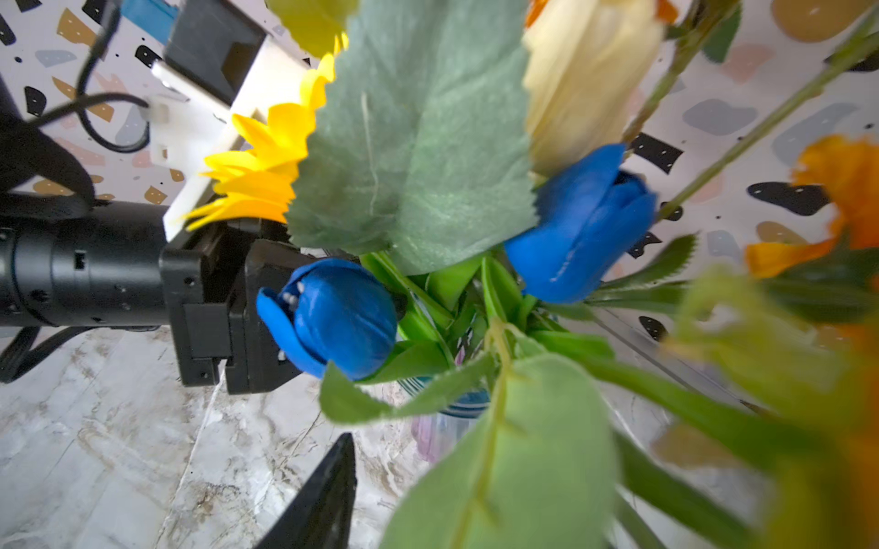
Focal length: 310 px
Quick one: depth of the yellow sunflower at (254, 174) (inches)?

Estimated at 3.3 inches.

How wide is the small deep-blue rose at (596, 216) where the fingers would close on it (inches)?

1.1 inches or so.

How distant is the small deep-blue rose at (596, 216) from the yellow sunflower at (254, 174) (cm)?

9.0 centimeters or so.

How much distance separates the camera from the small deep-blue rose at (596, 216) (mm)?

Roughly 75 millimeters from the viewpoint.

